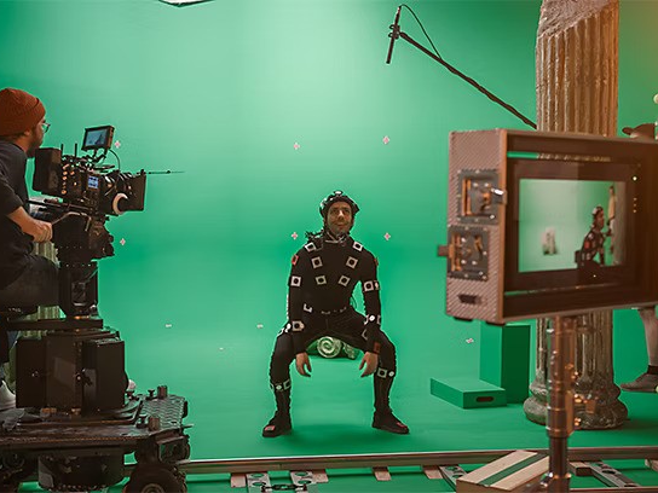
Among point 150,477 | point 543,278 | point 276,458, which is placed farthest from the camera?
point 276,458

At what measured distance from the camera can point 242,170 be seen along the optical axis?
24.6ft

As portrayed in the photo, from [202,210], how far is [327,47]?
1779 millimetres

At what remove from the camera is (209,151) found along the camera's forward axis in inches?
294

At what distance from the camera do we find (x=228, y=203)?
7.49m

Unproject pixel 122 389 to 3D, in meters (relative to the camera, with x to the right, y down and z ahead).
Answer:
(-0.90, 0.63, 3.77)

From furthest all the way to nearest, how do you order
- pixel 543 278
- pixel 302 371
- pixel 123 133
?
pixel 123 133
pixel 302 371
pixel 543 278

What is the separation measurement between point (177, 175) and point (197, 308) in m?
1.16

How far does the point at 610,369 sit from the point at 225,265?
3.56 metres

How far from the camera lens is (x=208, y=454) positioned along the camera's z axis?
4332mm

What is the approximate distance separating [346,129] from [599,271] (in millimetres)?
4954

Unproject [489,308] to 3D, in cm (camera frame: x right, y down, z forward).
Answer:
(46, 18, 248)

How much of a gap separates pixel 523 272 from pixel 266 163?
514 centimetres

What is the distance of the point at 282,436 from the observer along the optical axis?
4.74m

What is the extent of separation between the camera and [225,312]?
7.56m

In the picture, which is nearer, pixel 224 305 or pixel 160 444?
pixel 160 444

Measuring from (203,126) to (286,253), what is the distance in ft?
4.29

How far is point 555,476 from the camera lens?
2.75 meters

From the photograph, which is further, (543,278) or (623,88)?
(623,88)

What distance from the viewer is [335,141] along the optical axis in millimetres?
7583

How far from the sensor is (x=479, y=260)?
2.51 m

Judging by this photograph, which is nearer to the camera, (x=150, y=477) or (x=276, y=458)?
(x=150, y=477)

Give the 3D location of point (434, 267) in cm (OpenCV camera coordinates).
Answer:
(93, 19, 764)
